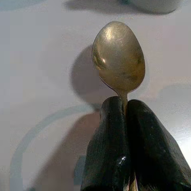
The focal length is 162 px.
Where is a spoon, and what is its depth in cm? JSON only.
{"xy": [119, 55], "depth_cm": 12.0}
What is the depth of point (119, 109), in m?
0.085
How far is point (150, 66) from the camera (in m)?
0.129
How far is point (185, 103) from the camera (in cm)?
12.0
